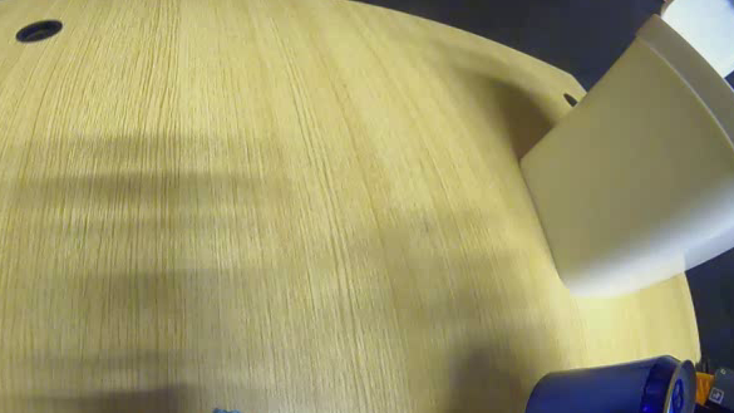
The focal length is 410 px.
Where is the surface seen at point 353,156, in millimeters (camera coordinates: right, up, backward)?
(-9, 45, -318)

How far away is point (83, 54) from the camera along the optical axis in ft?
0.904

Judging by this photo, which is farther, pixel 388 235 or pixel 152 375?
pixel 388 235

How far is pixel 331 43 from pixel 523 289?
329 mm

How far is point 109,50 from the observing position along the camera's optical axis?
0.289 meters

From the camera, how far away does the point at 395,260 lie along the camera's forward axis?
0.281 m

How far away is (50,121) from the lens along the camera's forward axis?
8.93 inches

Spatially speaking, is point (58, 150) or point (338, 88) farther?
point (338, 88)

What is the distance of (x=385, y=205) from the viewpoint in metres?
0.304

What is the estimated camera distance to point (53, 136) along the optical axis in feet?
0.726

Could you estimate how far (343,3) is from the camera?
483 millimetres

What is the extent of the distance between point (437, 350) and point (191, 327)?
0.166m

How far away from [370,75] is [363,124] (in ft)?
0.294

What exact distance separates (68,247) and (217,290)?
3.85 inches

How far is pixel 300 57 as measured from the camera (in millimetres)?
368

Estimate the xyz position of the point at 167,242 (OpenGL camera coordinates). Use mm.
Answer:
(-118, -23, -217)

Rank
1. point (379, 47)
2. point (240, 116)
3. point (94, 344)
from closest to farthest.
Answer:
point (94, 344) → point (240, 116) → point (379, 47)

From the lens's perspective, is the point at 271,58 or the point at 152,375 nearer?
the point at 152,375

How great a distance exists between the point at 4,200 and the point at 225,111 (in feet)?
0.593

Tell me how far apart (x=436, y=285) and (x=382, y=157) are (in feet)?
0.404

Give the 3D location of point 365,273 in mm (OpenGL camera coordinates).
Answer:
(0, -50, -266)

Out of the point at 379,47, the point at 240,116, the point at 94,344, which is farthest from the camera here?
the point at 379,47

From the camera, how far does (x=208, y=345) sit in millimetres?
197
